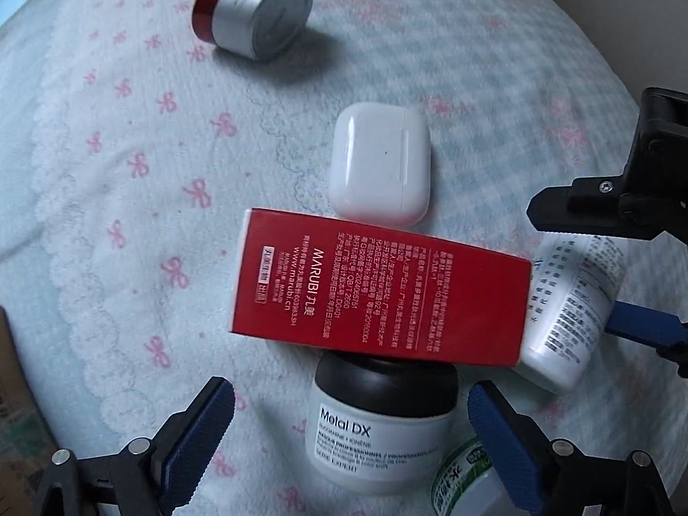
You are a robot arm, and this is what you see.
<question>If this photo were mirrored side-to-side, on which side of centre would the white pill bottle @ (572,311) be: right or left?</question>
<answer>Left.</answer>
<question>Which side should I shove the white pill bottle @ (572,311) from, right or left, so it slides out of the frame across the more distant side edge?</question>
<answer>Right.</answer>
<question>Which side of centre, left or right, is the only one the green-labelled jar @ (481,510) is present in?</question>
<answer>Right.</answer>
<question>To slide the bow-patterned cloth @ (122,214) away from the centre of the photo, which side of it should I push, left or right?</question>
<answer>Right.</answer>
